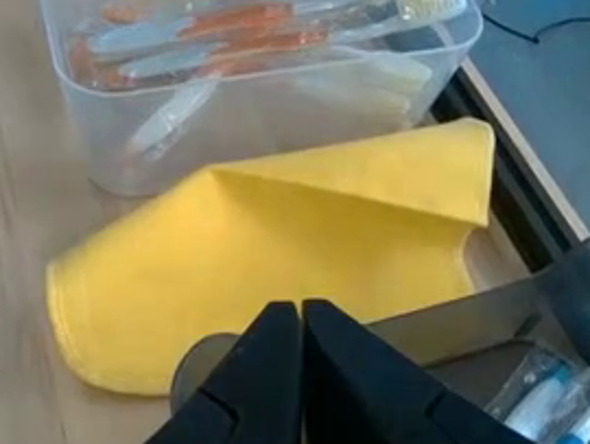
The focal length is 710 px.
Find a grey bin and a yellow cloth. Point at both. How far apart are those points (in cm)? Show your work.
Grey bin: pixel (577, 302), depth ≈ 29.6 cm
Yellow cloth: pixel (272, 256), depth ≈ 32.5 cm
Difference across the image ≈ 12.8 cm
Depth difference = 32.5 - 29.6 = 2.9 cm
Distance = √(difference across the image² + depth difference²) = √(12.8² + 2.9²) = 13.1 cm
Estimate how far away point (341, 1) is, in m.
0.359
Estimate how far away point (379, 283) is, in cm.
33.2
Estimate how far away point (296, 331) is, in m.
0.091
